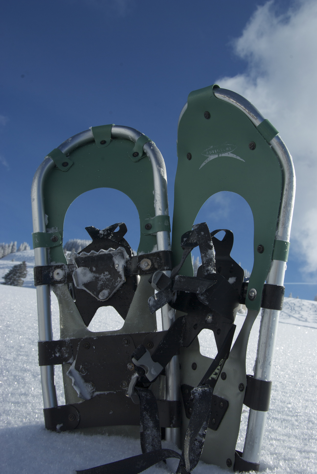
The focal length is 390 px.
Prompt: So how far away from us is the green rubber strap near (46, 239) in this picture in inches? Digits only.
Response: 27.4

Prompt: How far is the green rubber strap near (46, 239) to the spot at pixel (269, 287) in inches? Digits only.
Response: 15.4

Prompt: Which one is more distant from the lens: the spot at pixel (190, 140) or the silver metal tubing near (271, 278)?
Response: spot at pixel (190, 140)

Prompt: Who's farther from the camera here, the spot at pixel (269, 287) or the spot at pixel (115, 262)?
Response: spot at pixel (115, 262)

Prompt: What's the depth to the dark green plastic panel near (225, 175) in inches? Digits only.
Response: 24.3

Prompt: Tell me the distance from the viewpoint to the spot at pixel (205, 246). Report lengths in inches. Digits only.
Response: 22.1

